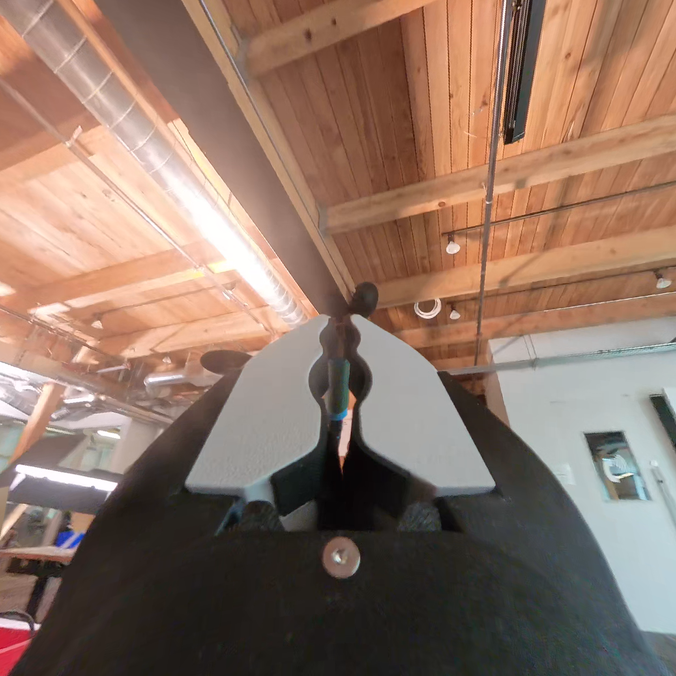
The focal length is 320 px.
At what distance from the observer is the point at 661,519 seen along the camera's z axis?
11.456 ft

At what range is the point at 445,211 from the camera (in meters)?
2.95

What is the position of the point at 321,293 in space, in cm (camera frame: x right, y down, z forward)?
(-13.3, -36.8, 260.2)

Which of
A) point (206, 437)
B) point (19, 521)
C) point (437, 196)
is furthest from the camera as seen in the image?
point (19, 521)

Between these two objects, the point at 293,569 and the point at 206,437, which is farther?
the point at 206,437

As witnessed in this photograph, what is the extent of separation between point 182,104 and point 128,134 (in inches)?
20.42

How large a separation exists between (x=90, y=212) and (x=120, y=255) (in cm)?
58.1

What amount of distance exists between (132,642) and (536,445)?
16.935ft

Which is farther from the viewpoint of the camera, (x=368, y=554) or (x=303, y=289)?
(x=303, y=289)

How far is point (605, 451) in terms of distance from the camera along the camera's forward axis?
12.917ft

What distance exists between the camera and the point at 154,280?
328.2cm

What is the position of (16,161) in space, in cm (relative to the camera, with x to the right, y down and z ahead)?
(-224.6, -123.8, 224.3)

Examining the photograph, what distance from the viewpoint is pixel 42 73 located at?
2057 mm

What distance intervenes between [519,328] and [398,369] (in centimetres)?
492.5

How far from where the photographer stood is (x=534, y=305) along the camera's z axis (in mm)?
4226

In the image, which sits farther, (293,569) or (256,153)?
(256,153)

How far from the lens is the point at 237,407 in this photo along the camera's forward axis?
0.08 m

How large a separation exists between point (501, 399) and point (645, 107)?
138.42 inches

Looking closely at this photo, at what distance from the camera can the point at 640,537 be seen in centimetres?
348.2

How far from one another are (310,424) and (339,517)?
44 millimetres

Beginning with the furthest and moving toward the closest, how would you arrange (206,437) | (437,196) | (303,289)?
(437,196) > (303,289) > (206,437)

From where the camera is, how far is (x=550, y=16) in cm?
177.3

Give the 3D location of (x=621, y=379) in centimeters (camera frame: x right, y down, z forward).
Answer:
(379.8, 55.5, 421.7)
